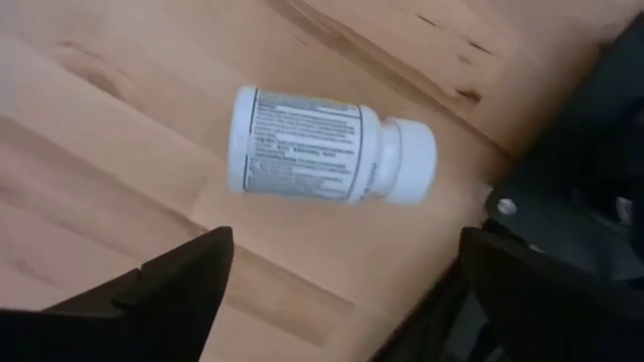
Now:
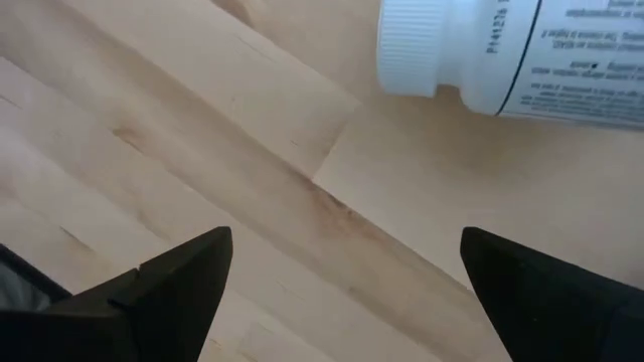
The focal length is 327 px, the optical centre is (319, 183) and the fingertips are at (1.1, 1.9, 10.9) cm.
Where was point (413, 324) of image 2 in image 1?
[282, 318]
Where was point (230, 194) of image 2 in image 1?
[115, 234]
